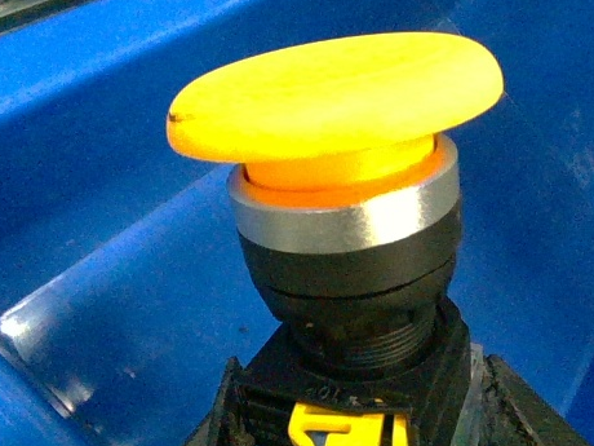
Weighing the yellow button near (338, 104) against pixel (102, 241) for camera distance, the nearer is the yellow button near (338, 104).
The distance of pixel (146, 241) from the yellow button near (338, 104) is about 249 millimeters.
Seen from the camera, pixel (158, 252) lies at a depth of 293 millimeters.
The camera is separated from pixel (389, 100) by 62 millimeters.
Pixel (70, 91) is at a depth of 129 millimeters.
